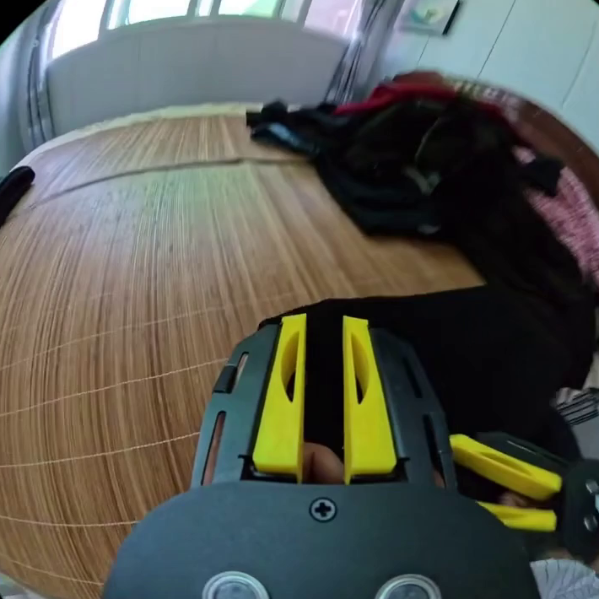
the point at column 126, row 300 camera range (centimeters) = 26.0
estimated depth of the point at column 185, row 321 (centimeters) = 26.1
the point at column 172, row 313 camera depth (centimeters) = 26.3
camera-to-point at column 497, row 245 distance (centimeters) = 41.7
